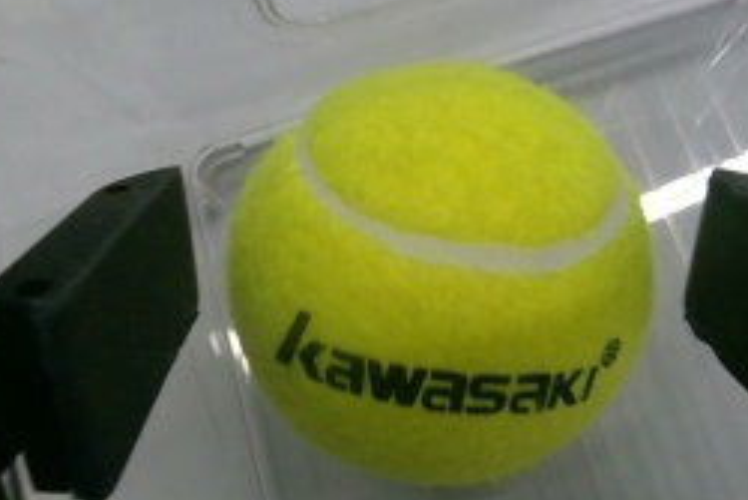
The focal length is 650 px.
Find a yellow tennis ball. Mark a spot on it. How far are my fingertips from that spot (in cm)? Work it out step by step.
Where the fingertips would meet: at (429, 235), depth ≈ 10.8 cm
Yellow tennis ball: at (441, 270), depth ≈ 7.9 cm
Ahead = object depth − fingertip depth = 7.9 − 10.8 = -2.9 cm
Right of the fingertips ≈ 0.0 cm
Down from the fingertips ≈ 0.5 cm
Distance = √(ahead² + right² + down²) = √((-2.9)² + 0.0² + 0.5²) = 2.9 cm
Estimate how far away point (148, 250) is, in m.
0.087
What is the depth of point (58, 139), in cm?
16.1
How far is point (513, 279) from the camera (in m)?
0.079
